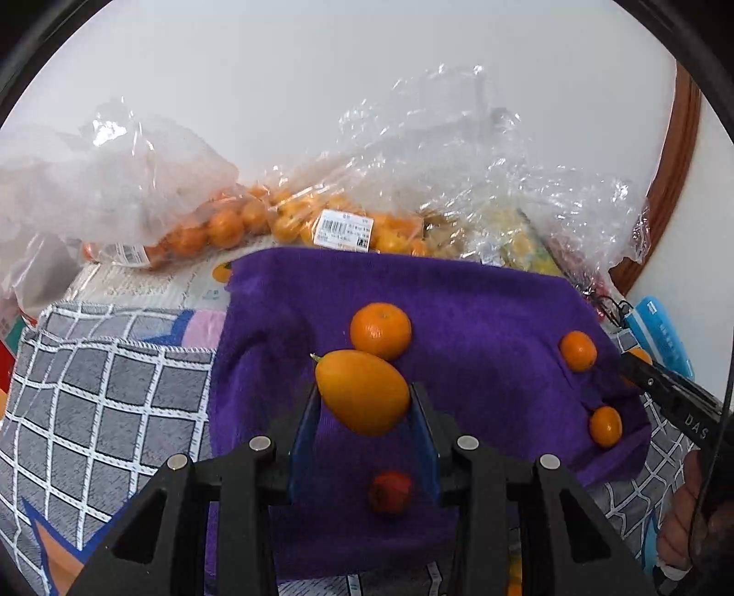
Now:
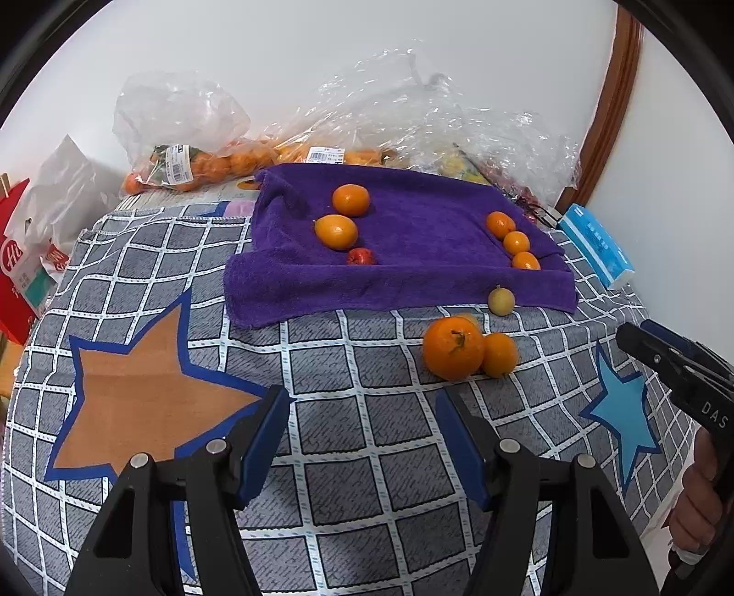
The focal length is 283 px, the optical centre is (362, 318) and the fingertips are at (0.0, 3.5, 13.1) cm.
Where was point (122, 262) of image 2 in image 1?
[56, 413]
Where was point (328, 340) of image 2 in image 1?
out of view
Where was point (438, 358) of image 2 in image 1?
out of view
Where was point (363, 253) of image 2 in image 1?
[391, 489]
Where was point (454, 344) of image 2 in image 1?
out of view
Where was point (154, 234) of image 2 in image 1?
[90, 371]
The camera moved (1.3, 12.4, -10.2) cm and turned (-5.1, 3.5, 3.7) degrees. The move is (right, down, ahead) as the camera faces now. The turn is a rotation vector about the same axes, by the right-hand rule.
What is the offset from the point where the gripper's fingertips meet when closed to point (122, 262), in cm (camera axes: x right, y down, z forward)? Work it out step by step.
Same point in image 1: (56, 413)
Lens distortion: too large to triangulate
Depth by eye ≈ 18.9 cm
Right of the camera ≈ -22.5 cm
Down from the camera ≈ -5.2 cm
Offset = (right, down, depth) − fingertips = (-22.5, -5.2, 18.9) − (0.0, 3.5, 13.1) = (-22.5, -8.7, 5.8) cm
Between the fingers? no
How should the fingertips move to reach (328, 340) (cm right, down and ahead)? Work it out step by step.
Same point in image 1: out of view, so can't triangulate
Depth by eye ≈ 18.9 cm
Right of the camera = (x − centre x) × depth / focal length = (328 − 362) × 18.9 / 283 = -2.3 cm
Down from the camera = (y − centre y) × depth / focal length = (340 − 318) × 18.9 / 283 = 1.5 cm
Offset = (right, down, depth) − fingertips = (-2.3, 1.5, 18.9) − (0.0, 3.5, 13.1) = (-2.3, -2.0, 5.8) cm
Between the fingers? no
